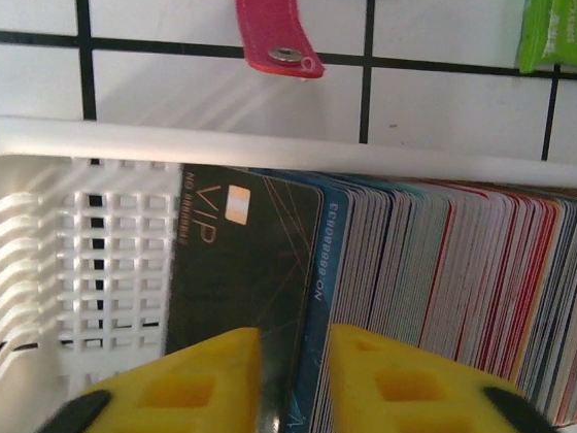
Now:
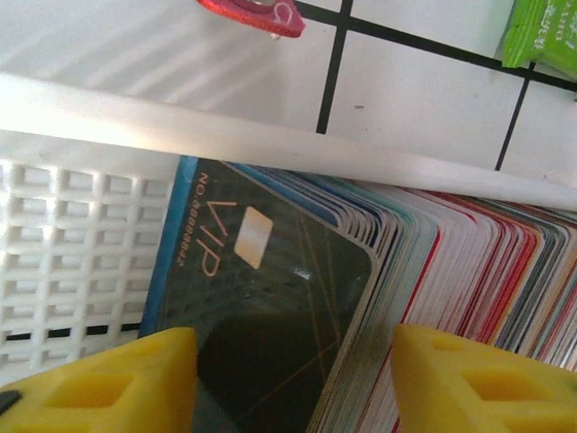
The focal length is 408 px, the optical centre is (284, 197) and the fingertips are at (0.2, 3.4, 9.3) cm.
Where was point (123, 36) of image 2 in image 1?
[208, 96]
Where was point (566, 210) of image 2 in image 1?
out of view
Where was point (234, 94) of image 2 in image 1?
[288, 126]
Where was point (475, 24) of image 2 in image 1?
[489, 42]
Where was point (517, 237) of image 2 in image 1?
[534, 209]
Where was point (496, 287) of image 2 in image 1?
[523, 253]
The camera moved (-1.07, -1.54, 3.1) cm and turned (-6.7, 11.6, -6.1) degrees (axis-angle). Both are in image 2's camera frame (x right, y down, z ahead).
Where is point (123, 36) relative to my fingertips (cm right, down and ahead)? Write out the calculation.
Same point in image 1: (208, 96)
Lens distortion: small, but the point shifts too little to triangulate reliably
Estimated depth ≈ 9.7 cm
Right of the camera = (x - centre x) * depth / focal length = (123 - 284) * 9.7 / 408 = -3.8 cm
Down from the camera = (y - centre y) * depth / focal length = (36 - 197) * 9.7 / 408 = -3.8 cm
From the fingertips = (right, down, depth) - fingertips = (-3.8, -3.8, 9.7) - (0.2, 3.4, 9.3) = (-4.0, -7.2, 0.4) cm
Between the fingers? no
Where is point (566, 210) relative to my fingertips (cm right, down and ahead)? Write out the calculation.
Same point in image 1: out of view, so can't triangulate
Estimated depth ≈ 15.1 cm
Right of the camera ≈ 10.6 cm
Down from the camera ≈ 0.5 cm
From the fingertips = (right, down, depth) - fingertips = (10.6, 0.5, 15.1) - (0.2, 3.4, 9.3) = (10.4, -2.9, 5.8) cm
Between the fingers? no
